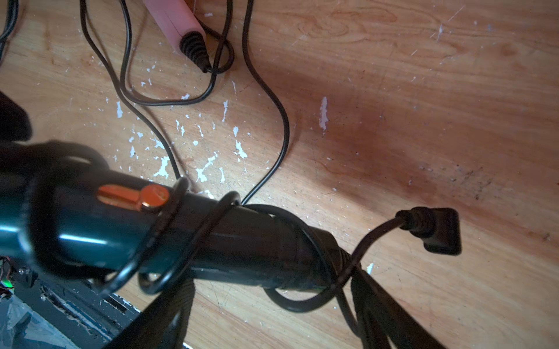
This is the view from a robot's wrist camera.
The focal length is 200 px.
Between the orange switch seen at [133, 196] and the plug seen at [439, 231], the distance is 14.4cm.
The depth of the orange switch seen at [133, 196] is 7.0cm.
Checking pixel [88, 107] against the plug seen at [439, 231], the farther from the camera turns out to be pixel [88, 107].
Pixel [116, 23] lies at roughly 24.4cm from the camera.
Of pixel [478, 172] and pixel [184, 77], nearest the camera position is pixel [478, 172].
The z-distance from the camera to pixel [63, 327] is 30.9cm.
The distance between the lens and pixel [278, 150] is 19.6cm.
